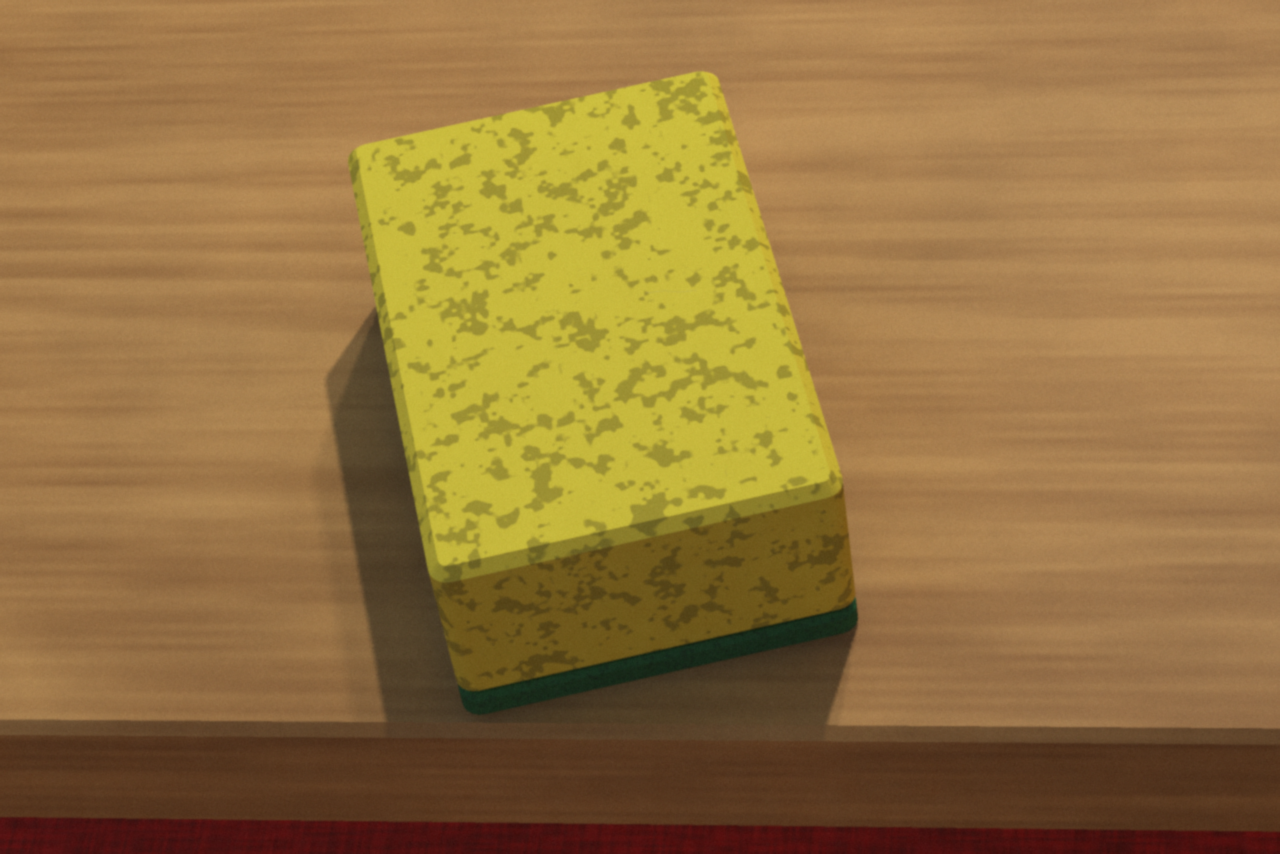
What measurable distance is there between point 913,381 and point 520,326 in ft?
0.27

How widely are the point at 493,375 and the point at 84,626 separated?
93 mm

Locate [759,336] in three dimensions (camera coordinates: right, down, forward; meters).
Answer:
(0.021, -0.016, 0.617)

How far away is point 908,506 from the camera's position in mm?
640

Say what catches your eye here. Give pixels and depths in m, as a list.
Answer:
- sponge (601, 394): 0.612 m

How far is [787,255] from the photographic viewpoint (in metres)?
0.69

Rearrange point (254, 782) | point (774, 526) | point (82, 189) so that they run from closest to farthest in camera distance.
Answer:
1. point (774, 526)
2. point (254, 782)
3. point (82, 189)

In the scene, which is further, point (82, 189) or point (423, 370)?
point (82, 189)

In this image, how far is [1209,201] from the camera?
682mm

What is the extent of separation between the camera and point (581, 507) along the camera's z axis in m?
0.60

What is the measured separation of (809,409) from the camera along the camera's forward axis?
0.60 m

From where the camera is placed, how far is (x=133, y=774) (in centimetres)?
63.7

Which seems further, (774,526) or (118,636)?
(118,636)

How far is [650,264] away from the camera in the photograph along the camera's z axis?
632 mm

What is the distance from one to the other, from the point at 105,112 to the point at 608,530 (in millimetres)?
200

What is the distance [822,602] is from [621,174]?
92mm

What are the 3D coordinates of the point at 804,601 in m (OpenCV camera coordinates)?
(0.029, 0.031, 0.612)

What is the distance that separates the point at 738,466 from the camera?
1.960 ft
